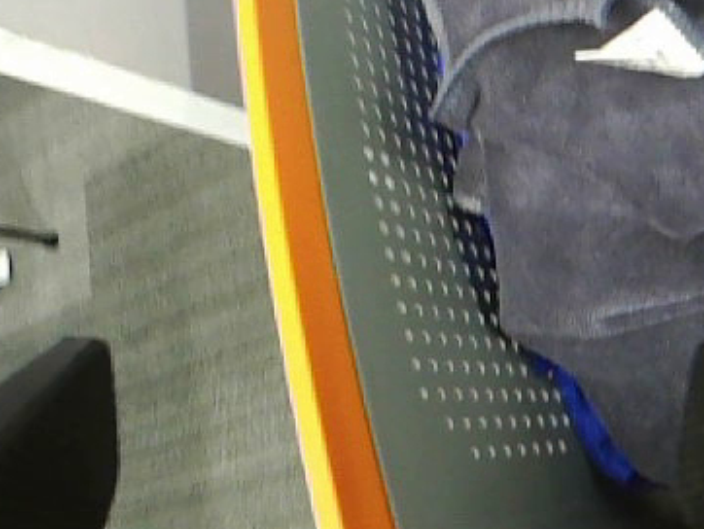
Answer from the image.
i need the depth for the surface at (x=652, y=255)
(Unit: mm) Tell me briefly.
Depth: 313 mm.
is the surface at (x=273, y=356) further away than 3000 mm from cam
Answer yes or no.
no
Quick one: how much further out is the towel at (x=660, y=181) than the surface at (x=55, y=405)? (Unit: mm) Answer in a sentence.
The gap is 200 mm.
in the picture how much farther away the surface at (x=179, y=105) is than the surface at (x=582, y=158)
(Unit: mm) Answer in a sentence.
It's 120 mm deeper.
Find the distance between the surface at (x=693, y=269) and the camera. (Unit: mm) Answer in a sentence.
I'd estimate 302 mm.
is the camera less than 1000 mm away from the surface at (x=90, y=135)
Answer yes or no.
no
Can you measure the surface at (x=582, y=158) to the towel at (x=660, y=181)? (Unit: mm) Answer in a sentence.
The distance is about 29 mm.
